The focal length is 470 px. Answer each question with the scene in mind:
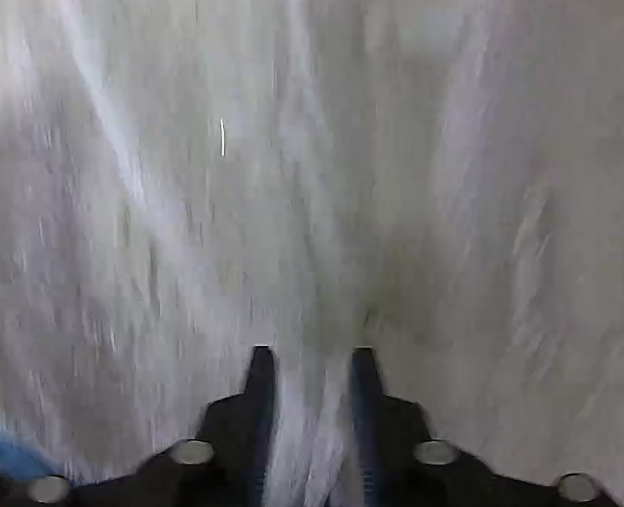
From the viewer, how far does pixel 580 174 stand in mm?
100

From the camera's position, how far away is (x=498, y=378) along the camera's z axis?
118 mm

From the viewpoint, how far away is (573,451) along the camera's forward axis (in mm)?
113

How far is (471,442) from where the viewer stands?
120 mm

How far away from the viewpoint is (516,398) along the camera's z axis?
0.117 meters

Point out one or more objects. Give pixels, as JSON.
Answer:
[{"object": "white fur coat", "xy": [392, 89]}]
